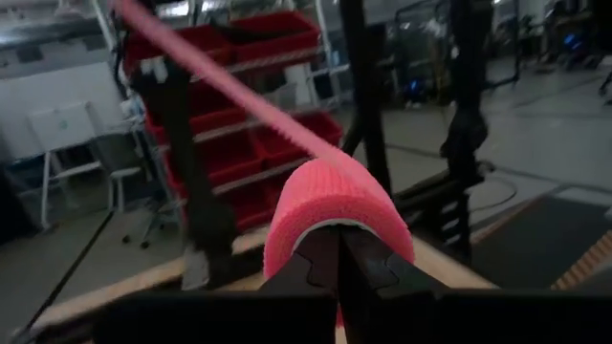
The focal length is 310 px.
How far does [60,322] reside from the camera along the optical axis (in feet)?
1.838

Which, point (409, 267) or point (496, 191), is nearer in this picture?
point (409, 267)

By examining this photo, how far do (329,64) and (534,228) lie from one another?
164.7 centimetres

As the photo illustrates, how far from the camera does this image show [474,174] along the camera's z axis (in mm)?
741

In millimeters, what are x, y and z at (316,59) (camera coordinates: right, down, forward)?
(59, -748, 2007)

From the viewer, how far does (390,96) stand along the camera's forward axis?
581.4 centimetres

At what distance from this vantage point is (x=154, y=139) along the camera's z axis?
169.4 centimetres

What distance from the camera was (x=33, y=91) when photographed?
3.829 m

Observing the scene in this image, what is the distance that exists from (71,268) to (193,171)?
298.3 cm

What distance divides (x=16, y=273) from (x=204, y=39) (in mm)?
2859

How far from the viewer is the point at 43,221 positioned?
390.6cm

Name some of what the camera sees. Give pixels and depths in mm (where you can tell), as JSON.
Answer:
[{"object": "small roll", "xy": [334, 206], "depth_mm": 91}, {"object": "strip", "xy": [229, 91]}]

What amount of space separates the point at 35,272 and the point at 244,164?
2.405 metres

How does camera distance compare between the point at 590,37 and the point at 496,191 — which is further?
the point at 590,37

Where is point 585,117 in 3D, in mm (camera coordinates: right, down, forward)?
(3030, -631, 3341)

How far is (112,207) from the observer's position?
2.809 m

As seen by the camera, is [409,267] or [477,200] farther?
[477,200]

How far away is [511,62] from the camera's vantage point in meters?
5.358
